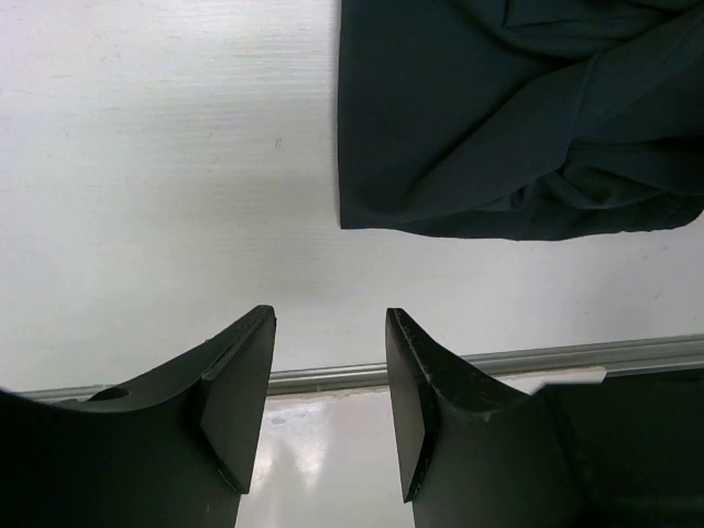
<question>Estimate the real-world distance between the surface at 257,69 and the surface at 128,22. Give it in cm.</question>
<answer>6.9 cm</answer>
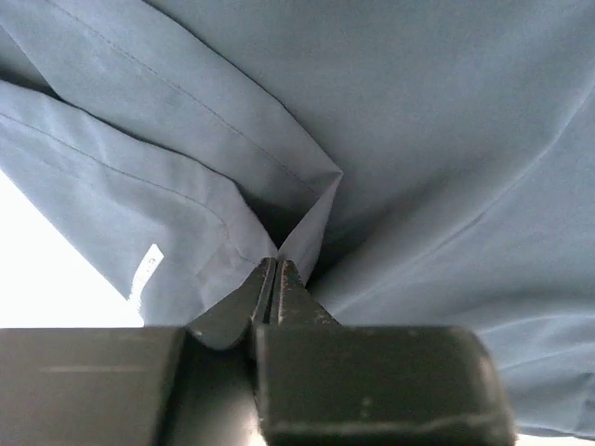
<question>Estimate the real-world distance between the surface at 139,17 and the surface at 558,281. Give it in cm.</question>
<answer>22.1 cm</answer>
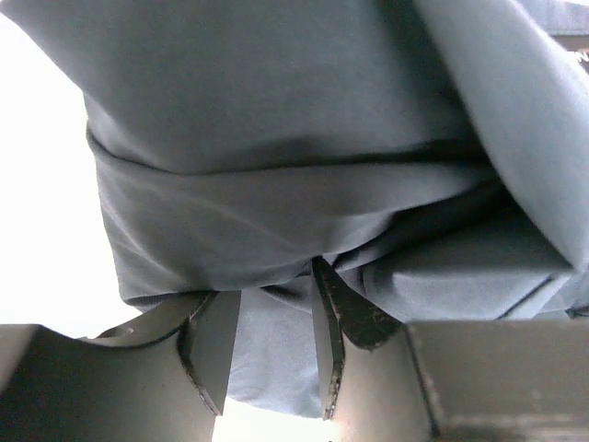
<question>Estimate the real-world distance between the surface at 159,278 and the surface at 469,154. Give it in cm.</question>
<answer>10.4 cm</answer>
